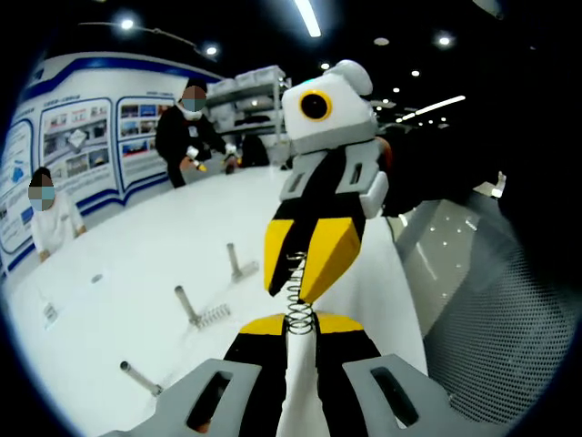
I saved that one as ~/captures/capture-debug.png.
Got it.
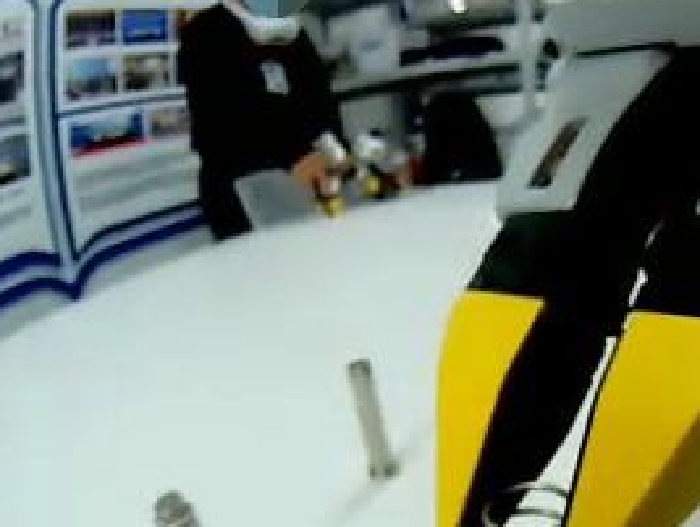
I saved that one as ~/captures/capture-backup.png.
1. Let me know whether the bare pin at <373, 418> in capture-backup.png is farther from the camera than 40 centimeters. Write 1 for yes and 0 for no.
0
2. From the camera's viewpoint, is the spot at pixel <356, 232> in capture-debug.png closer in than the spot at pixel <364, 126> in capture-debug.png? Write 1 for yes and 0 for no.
1
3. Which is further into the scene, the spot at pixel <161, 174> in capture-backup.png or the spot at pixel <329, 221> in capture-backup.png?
spot at pixel <161, 174> in capture-backup.png
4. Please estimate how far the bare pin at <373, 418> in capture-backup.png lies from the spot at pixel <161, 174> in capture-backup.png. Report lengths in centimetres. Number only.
241.3
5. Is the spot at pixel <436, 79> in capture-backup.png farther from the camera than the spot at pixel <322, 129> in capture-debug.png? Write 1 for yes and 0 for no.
1
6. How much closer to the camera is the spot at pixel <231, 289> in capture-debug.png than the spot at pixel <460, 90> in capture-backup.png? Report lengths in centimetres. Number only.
210.8
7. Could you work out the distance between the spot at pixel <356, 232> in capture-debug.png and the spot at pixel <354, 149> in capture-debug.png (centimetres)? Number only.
7.8
